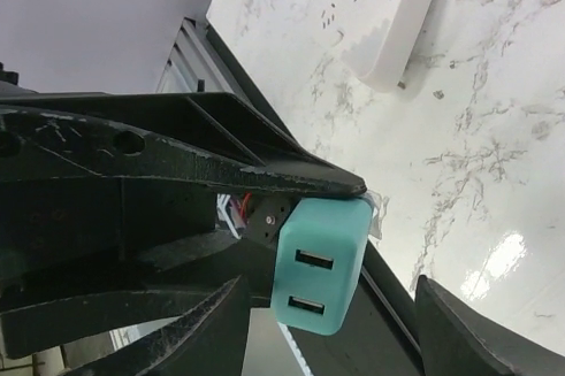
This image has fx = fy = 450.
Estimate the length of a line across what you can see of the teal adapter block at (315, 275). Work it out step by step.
Actual size ≈ 4.6 cm
Opposite edges: (304, 329), (331, 200)
Size in the image = √((331 − 304)² + (329 − 200)²) = 132 px
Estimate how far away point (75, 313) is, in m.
0.159
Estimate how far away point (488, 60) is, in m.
0.340
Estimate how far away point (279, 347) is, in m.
0.514
